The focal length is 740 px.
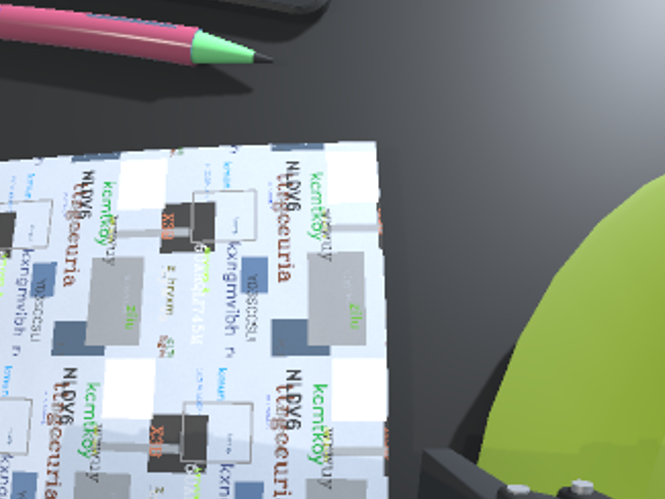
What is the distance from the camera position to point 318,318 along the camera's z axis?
0.195 m

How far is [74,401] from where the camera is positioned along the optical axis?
185 mm

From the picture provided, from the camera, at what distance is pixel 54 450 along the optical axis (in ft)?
0.590

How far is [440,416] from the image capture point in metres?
0.196

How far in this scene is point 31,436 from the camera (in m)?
0.181

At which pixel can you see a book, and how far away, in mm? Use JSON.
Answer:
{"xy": [115, 365], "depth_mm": 189}

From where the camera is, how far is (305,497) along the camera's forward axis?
0.177 m

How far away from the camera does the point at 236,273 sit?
199 millimetres

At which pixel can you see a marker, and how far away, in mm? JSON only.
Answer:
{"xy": [105, 35], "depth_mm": 230}

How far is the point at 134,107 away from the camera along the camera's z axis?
0.232 m
